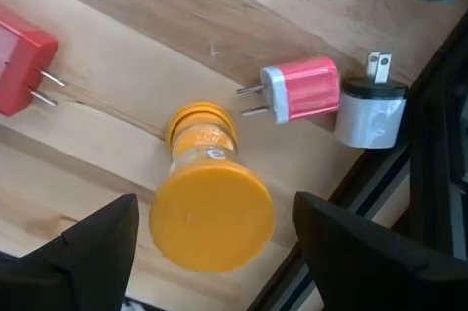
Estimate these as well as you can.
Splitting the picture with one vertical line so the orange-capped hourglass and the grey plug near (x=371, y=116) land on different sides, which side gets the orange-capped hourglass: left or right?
Left
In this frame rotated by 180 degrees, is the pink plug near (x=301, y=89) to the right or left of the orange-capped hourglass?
Left
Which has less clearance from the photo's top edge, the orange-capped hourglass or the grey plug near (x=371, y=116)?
The grey plug
